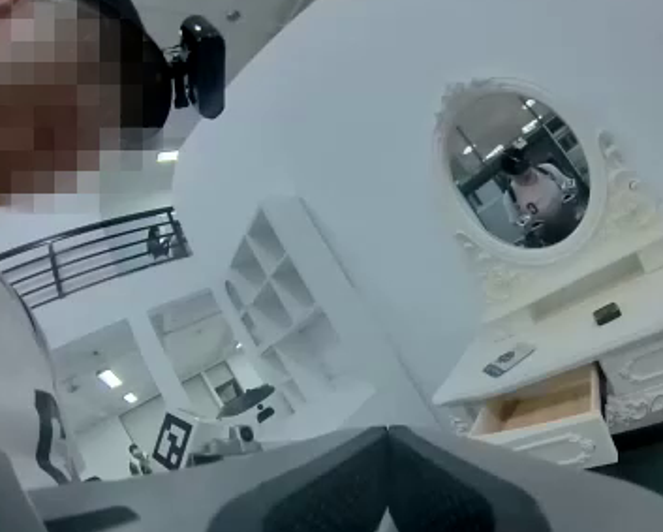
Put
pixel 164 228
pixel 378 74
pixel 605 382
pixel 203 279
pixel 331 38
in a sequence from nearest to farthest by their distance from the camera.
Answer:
pixel 605 382
pixel 378 74
pixel 331 38
pixel 203 279
pixel 164 228

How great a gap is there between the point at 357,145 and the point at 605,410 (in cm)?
136.6

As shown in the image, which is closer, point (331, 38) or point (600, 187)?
point (600, 187)

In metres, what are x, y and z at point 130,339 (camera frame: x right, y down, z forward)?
(-2.262, 0.765, 2.895)

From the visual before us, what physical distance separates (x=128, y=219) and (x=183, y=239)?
32.08 inches

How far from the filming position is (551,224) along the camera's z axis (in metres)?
0.775

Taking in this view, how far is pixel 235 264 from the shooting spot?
1.993 meters

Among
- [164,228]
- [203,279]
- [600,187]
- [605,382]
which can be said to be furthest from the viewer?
[164,228]

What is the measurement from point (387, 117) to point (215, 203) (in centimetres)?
197.7

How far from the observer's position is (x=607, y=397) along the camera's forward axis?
420 mm

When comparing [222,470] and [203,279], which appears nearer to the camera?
[222,470]

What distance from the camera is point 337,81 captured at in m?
1.281

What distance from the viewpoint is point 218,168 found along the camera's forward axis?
95.18 inches

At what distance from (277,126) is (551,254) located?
1650mm

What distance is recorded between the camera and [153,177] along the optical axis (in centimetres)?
413.7

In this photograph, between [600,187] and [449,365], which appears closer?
[600,187]

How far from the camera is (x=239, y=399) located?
2382 millimetres

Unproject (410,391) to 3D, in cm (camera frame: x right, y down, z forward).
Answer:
(40.9, 68.3, 140.1)

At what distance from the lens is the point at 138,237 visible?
11.674 ft

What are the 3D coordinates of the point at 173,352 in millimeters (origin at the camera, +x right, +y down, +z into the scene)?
(-2169, 1125, 3647)

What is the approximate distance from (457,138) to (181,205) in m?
3.441

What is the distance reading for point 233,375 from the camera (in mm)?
3874

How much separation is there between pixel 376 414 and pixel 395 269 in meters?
0.719
